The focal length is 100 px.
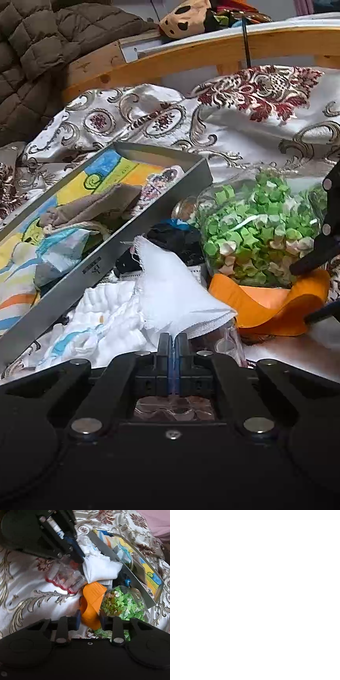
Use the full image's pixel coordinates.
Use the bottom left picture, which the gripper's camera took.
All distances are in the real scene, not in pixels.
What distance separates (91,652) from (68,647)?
0.58 inches

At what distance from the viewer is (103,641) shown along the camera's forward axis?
0.201ft

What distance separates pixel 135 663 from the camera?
0.119ft

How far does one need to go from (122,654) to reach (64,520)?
159 mm

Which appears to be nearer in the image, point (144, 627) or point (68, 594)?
point (144, 627)

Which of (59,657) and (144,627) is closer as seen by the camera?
(59,657)

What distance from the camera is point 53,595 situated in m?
0.157

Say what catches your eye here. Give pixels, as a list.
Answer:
- orange cloth [91, 601]

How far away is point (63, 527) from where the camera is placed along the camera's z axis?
0.383 ft

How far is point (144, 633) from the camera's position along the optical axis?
0.058 meters

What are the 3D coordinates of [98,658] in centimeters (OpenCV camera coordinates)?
(0.7, 3.4, 4.4)

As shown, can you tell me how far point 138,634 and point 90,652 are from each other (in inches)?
1.43

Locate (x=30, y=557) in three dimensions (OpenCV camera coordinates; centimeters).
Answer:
(-10.9, -7.1, 16.0)

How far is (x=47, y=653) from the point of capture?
0.044 m

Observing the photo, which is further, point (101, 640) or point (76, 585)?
point (76, 585)

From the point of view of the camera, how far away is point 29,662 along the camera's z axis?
0.036 meters

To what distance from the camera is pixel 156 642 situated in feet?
0.145

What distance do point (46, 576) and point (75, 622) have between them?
0.368 feet
